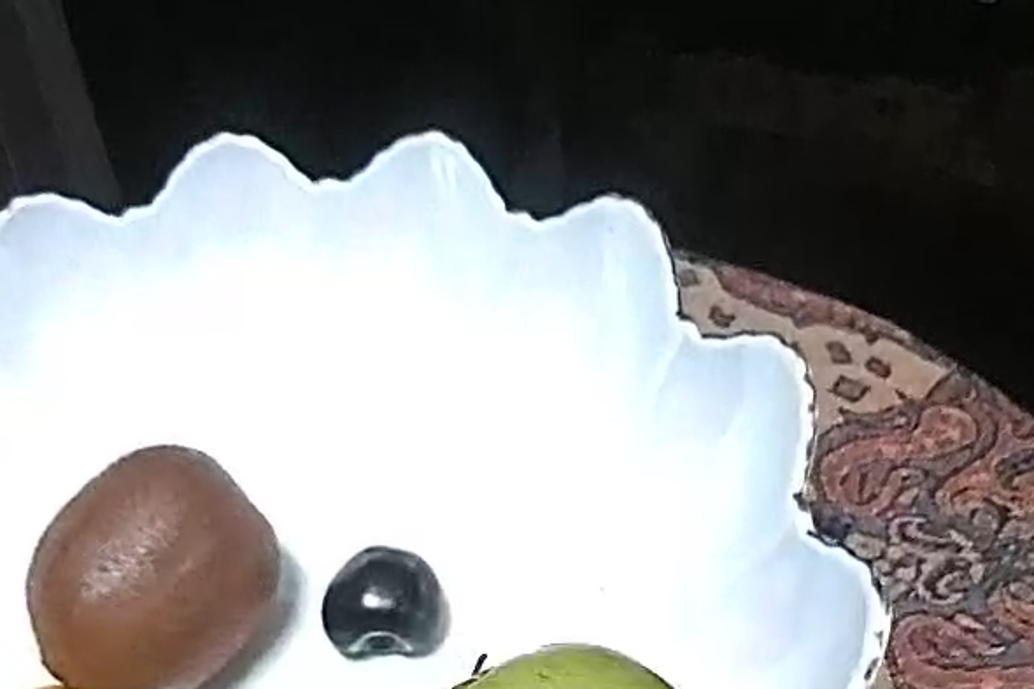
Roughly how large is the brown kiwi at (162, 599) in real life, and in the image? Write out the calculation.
Physical span ~ 5.4 cm
Edges: (74, 496), (223, 671)
Span in pixels = sqrt((223 - 74)**2 + (671 - 496)**2) = 230 px
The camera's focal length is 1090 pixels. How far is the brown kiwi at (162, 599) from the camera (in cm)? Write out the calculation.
Depth = focal length * physical span / span in pixels = 1090 * 5.4 / 230 = 25.6 cm
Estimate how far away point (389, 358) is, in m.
0.301
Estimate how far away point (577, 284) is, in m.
0.278
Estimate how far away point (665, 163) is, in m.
0.404
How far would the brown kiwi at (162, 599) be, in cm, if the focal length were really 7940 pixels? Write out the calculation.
Depth = focal length * physical span / span in pixels = 7940 * 5.4 / 230 = 186.4 cm
